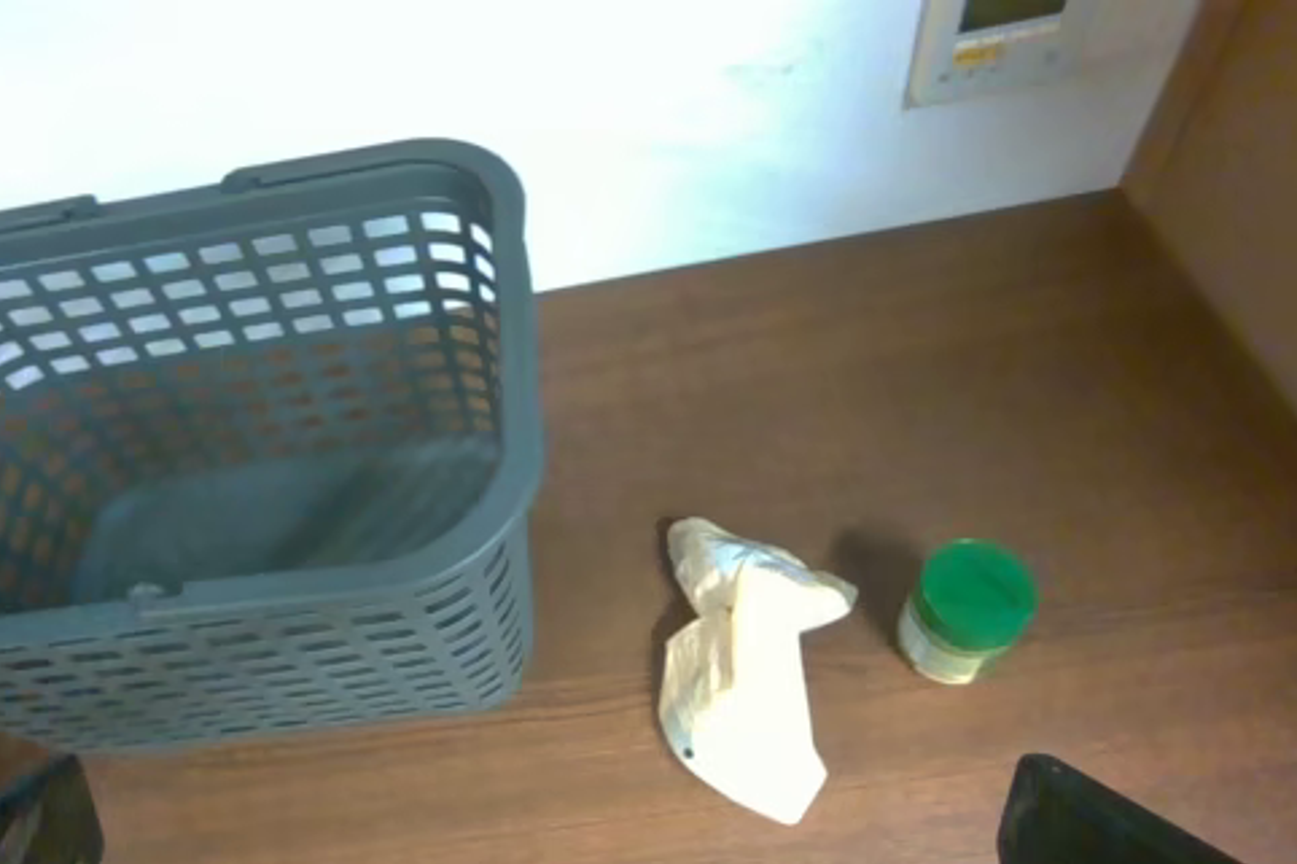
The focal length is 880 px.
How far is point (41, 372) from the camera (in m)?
0.62
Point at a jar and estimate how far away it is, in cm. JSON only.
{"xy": [970, 609], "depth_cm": 51.6}
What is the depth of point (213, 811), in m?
0.59
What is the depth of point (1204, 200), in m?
0.71
